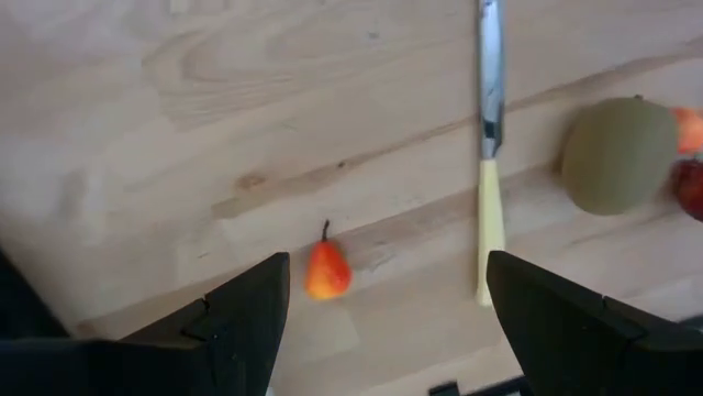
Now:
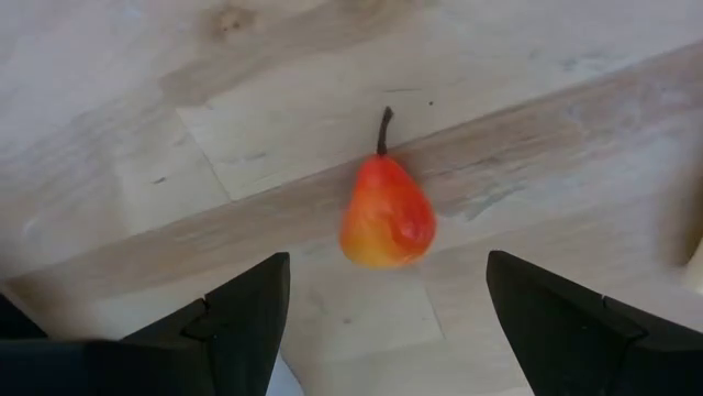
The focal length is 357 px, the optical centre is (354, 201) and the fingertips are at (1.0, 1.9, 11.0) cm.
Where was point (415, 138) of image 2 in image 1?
[340, 233]
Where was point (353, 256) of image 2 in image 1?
[311, 295]
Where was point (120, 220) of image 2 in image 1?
[172, 279]
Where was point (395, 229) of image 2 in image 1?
[332, 278]
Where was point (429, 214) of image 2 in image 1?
[349, 270]
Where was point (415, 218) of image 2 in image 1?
[341, 272]
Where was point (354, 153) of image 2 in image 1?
[310, 240]
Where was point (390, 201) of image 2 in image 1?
[329, 264]
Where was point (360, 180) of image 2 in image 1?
[314, 254]
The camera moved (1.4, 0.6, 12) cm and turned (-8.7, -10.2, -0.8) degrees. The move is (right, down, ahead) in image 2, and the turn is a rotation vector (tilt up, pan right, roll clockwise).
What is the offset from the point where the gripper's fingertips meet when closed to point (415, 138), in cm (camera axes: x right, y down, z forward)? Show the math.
Same point in image 1: (340, 233)
Lens distortion: small
Without the rotation = (340, 233) rotated by (8.7, 10.2, 0.8) degrees = (404, 179)
Disparity in y = 179 - 138 = 41 px
Pixels from centre = 179 - 201 = -22 px
Depth = (focal length * move down - pixels from centre * move ahead) / disparity = (357 * 0.6 - (-22) * 12) / 41 = (214.2 - (-264)) / 41 = 478.2 / 41 = 11.7 cm
Right of the camera = (x - centre x) * depth / focal length = (415 - 354) * 11.7 / 357 = 2.0 cm
Down from the camera = (y - centre y) * depth / focal length = (138 - 201) * 11.7 / 357 = -2.1 cm
From the fingertips = (right, down, depth) - fingertips = (2.0, -2.1, 11.7) - (1.0, 1.9, 11.0) = (1.0, -4.0, 0.7) cm
Would closing now pinch that exact spot? no
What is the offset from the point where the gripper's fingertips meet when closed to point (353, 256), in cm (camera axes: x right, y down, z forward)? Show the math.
Same point in image 1: (311, 295)
Lens distortion: small
Without the rotation = (311, 295) rotated by (8.7, 10.2, 0.8) degrees = (374, 238)
Disparity in x = 374 - 353 = 21 px
Pixels from centre = 374 - 354 = 20 px
Depth = (focal length * move right - pixels from centre * move ahead) / disparity = (357 * 1.4 - 20 * 12) / 21 = (499.8 - 240) / 21 = 259.8 / 21 = 12.4 cm
Right of the camera = (x - centre x) * depth / focal length = (353 - 354) * 12.4 / 357 = 0.0 cm
Down from the camera = (y - centre y) * depth / focal length = (256 - 201) * 12.4 / 357 = 1.9 cm
From the fingertips = (right, down, depth) - fingertips = (0.0, 1.9, 12.4) - (1.0, 1.9, 11.0) = (-1.0, 0.0, 1.4) cm
Would closing now pinch that exact spot? maybe
